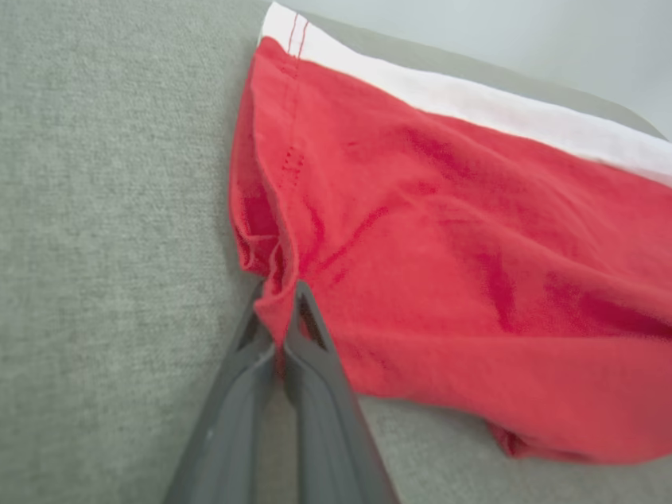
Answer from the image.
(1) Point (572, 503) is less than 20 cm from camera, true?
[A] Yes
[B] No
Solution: A
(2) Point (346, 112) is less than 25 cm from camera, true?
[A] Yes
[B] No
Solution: A
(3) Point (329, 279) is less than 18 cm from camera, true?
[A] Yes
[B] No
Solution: A
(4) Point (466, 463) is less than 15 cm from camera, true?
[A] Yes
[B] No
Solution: A
